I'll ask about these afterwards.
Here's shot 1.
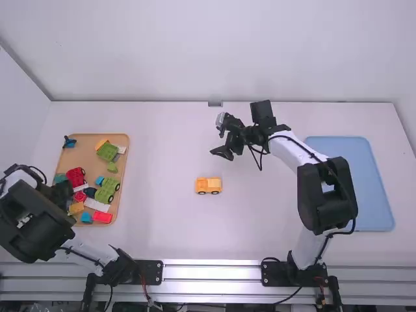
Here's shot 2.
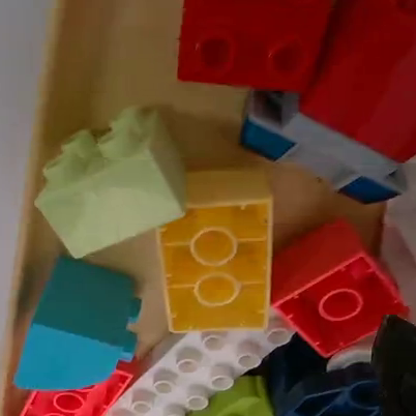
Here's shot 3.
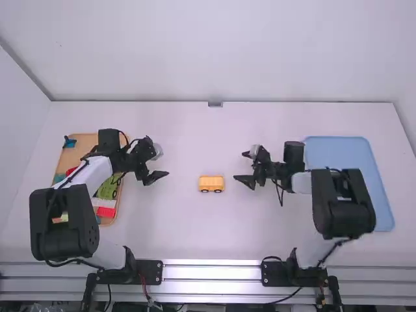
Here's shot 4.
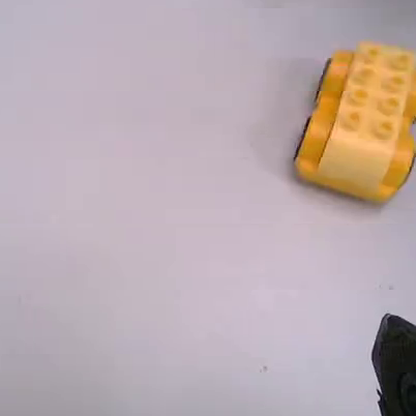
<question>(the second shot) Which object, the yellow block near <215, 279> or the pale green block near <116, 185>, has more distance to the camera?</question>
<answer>I'd go with the yellow block.</answer>
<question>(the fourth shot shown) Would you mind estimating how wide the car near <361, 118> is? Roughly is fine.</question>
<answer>Looks like 0.05m.</answer>
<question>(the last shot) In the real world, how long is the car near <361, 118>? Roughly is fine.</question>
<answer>About 0.09m, I think.</answer>
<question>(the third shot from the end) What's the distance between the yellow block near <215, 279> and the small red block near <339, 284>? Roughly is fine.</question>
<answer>It comes to 0.04m.</answer>
